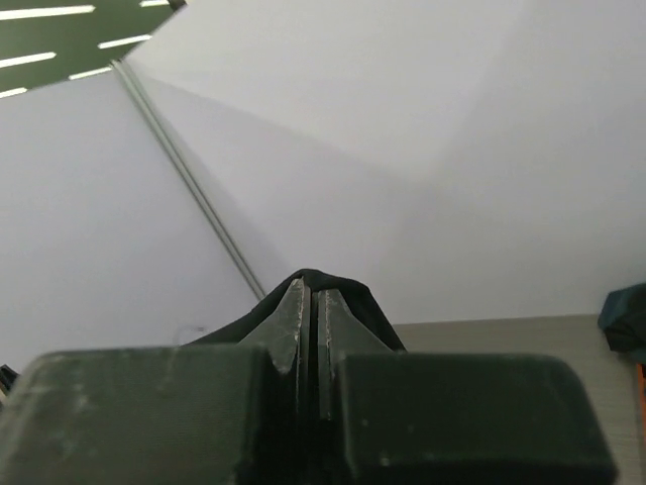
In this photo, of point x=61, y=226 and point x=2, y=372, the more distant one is point x=61, y=226.
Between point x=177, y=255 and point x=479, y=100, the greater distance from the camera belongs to point x=177, y=255.
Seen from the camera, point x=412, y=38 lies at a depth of 69.8 centimetres.
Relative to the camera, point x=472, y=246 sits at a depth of 87.0 centimetres.
